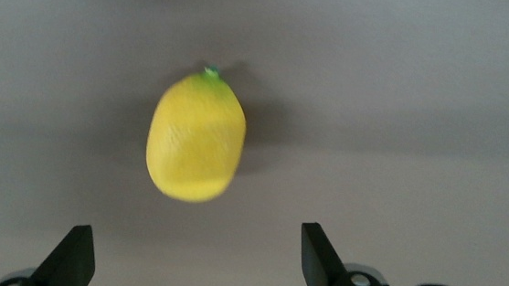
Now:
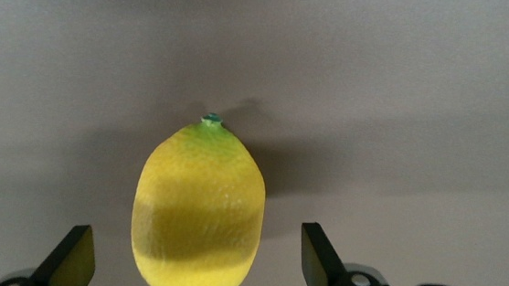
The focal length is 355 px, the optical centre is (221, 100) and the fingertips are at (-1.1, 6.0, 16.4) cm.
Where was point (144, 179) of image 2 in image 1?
[161, 107]
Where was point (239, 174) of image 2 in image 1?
[229, 107]
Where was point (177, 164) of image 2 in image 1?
[186, 97]
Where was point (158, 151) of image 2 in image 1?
[170, 89]
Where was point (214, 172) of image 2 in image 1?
[211, 104]
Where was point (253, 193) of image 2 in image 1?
[238, 122]
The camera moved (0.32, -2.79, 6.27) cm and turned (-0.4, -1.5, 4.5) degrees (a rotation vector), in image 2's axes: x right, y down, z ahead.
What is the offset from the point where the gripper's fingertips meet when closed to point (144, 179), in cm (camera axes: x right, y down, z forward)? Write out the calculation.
In image 1: (161, 107)
Lens distortion: small
With the camera's turn undone = (161, 107) rotated by (0.4, 1.5, -4.5) degrees = (171, 109)
Shift in y = 109 - 179 = -70 px
Pixels from centre = 109 - 100 = 9 px
Depth = (focal length × move down - pixels from centre × move ahead) / shift = (355 × (-2.79) - 9 × 6.27) / (-70) = (-990.45 - 56.43) / (-70) = -1046.88 / (-70) = 15.0 cm
Right of the camera = (x - centre x) × depth / focal length = (144 - 221) × 15.0 / 355 = -3.3 cm
Down from the camera = (y - centre y) × depth / focal length = (179 - 100) × 15.0 / 355 = 3.3 cm
Offset = (right, down, depth) - fingertips = (-3.3, 3.3, 15.0) - (-1.1, 6.0, 16.4) = (-2.2, -2.7, -1.4) cm
Between the fingers? no
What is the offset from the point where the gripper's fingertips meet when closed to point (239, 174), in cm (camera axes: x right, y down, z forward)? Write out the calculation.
In image 1: (229, 107)
Lens distortion: small
With the camera's turn undone = (229, 107) rotated by (0.4, 1.5, -4.5) degrees = (239, 104)
Shift in y = 104 - 174 = -70 px
Pixels from centre = 104 - 100 = 4 px
Depth = (focal length × move down - pixels from centre × move ahead) / shift = (355 × (-2.79) - 4 × 6.27) / (-70) = (-990.45 - 25.08) / (-70) = -1015.53 / (-70) = 14.5 cm
Right of the camera = (x - centre x) × depth / focal length = (239 - 221) × 14.5 / 355 = 0.7 cm
Down from the camera = (y - centre y) × depth / focal length = (174 - 100) × 14.5 / 355 = 3.0 cm
Offset = (right, down, depth) - fingertips = (0.7, 3.0, 14.5) - (-1.1, 6.0, 16.4) = (1.8, -3.0, -1.9) cm
Between the fingers? no
